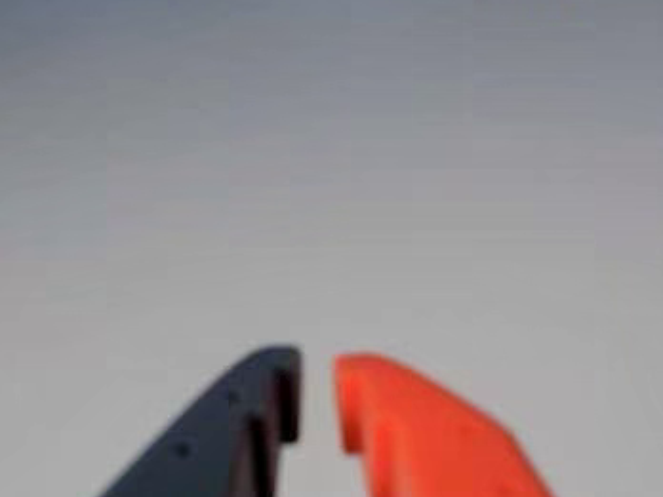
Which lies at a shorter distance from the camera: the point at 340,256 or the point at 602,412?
the point at 602,412
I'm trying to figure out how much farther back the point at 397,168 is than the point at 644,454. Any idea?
12.6 centimeters
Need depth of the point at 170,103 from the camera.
55.6 centimeters
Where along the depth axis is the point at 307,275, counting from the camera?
45.4 centimeters
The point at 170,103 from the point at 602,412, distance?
22.3 centimeters
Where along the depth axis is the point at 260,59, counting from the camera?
57.9 centimeters
